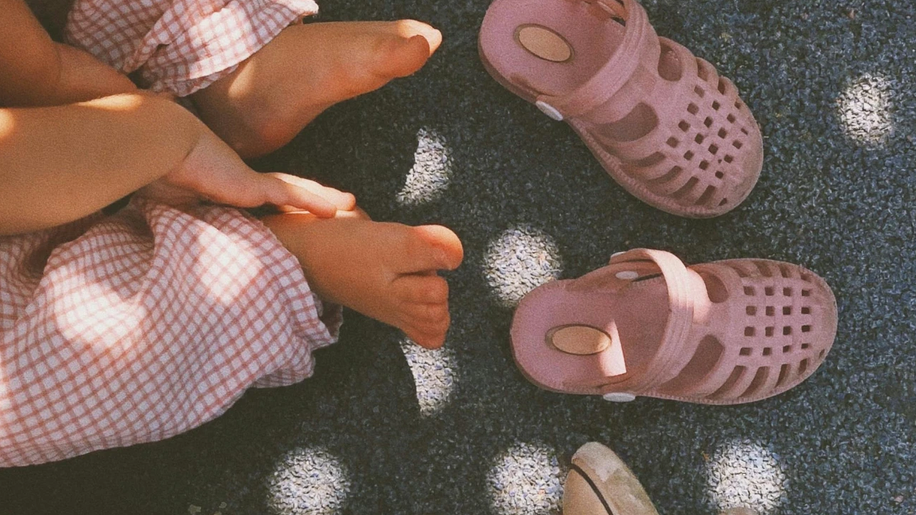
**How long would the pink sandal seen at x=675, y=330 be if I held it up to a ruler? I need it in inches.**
7.5 in

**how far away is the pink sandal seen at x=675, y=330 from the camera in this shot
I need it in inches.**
32.7 in

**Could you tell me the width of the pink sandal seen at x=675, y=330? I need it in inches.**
3.4 in

